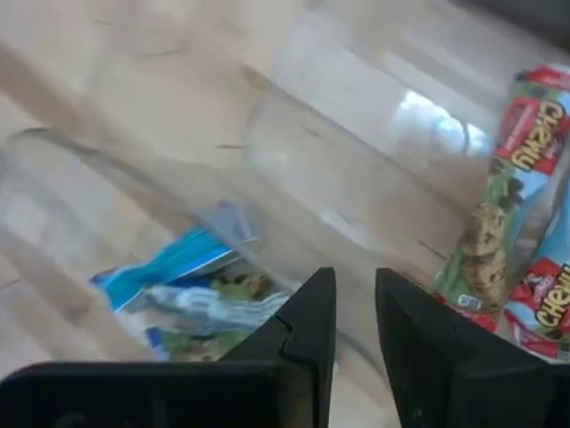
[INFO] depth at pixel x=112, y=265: 31.7 centimeters
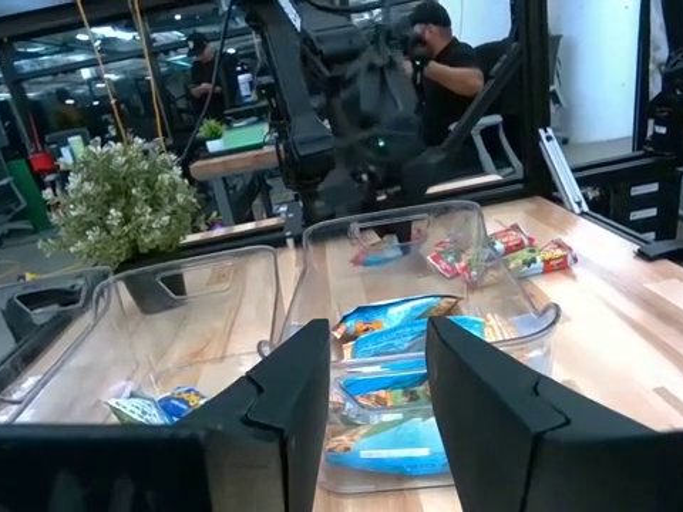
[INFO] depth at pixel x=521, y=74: 68.8 centimeters
